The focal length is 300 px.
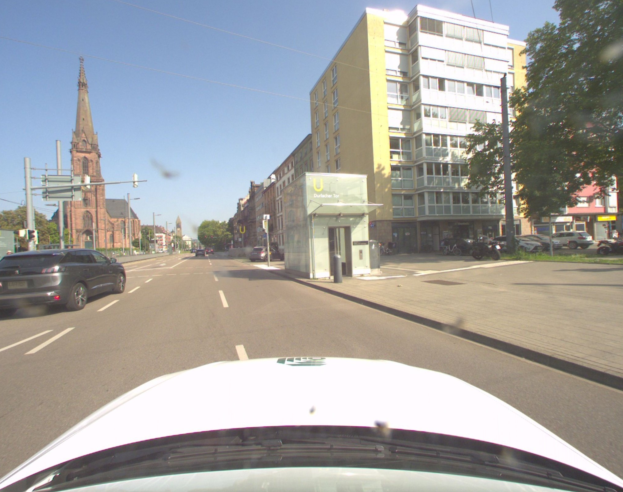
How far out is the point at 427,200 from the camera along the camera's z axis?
94.7 feet

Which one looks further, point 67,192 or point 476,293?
point 67,192

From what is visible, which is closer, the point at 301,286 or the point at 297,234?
the point at 301,286

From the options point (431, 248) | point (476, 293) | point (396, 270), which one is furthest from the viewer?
point (431, 248)

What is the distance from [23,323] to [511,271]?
15699 millimetres

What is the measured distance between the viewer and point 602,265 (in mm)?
12298

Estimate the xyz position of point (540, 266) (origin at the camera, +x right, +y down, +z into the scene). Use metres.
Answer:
(9.68, 0.86, 13.10)

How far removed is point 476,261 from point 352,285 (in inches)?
400

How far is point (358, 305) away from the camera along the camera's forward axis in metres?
7.63

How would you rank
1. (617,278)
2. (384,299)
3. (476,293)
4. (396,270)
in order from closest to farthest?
1. (384,299)
2. (476,293)
3. (617,278)
4. (396,270)

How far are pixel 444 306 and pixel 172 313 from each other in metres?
6.27

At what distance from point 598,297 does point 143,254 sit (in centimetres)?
5152

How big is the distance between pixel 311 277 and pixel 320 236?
1687 millimetres

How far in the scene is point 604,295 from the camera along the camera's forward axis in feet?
24.9

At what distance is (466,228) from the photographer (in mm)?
33604

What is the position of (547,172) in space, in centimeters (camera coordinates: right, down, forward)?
(1237, -379, 1623)

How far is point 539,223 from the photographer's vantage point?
136ft

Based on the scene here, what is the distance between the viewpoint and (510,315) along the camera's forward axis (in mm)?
5961

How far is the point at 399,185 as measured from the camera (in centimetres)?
2903

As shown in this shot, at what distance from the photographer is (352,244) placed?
1268 cm

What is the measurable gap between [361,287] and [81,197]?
17.6 meters

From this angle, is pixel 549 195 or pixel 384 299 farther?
pixel 549 195

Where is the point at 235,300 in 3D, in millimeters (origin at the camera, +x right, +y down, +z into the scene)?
(-2254, 1587, 8654)
